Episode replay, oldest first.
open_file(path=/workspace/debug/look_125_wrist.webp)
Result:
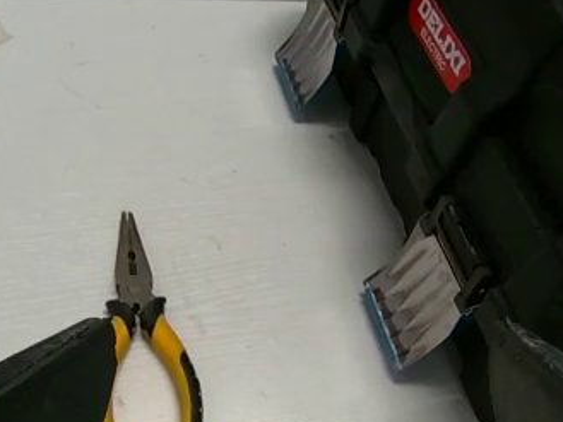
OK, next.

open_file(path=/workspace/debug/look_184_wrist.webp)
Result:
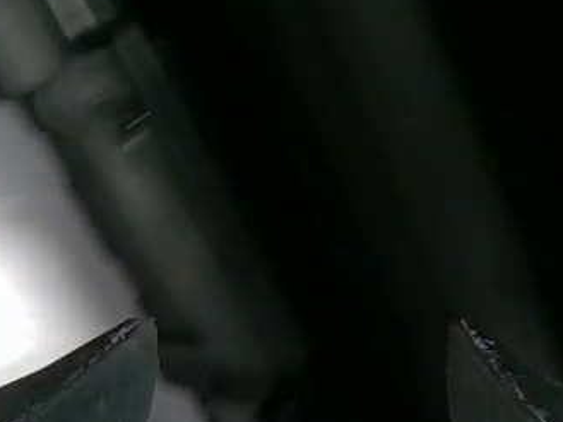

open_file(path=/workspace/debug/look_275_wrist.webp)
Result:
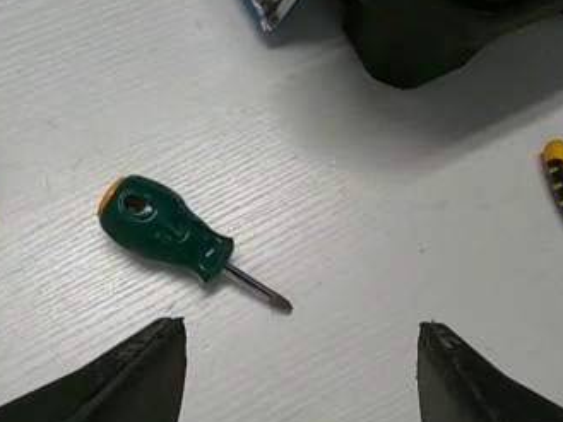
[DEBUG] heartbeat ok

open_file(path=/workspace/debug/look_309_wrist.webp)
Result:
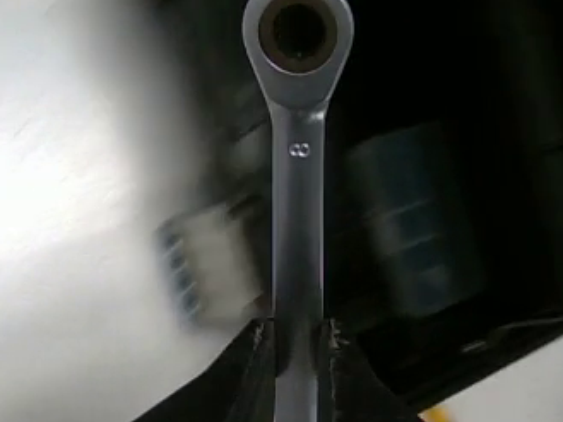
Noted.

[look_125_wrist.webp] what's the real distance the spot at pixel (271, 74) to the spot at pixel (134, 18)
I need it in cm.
~12.0cm

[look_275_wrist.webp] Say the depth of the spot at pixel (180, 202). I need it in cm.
Maybe 30.4cm.

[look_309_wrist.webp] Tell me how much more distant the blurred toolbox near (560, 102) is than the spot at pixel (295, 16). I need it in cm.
That's about 23.8cm.

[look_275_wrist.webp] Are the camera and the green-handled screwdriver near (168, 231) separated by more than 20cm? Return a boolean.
True

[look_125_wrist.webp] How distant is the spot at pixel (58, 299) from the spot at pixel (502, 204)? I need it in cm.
Straight line: 25.3cm.

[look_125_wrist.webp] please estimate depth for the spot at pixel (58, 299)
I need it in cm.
I'd estimate 39.3cm.

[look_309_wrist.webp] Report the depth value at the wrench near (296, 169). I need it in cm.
Estimated at 13.0cm.

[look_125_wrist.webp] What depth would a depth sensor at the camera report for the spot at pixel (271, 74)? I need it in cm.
It's 55.2cm away.

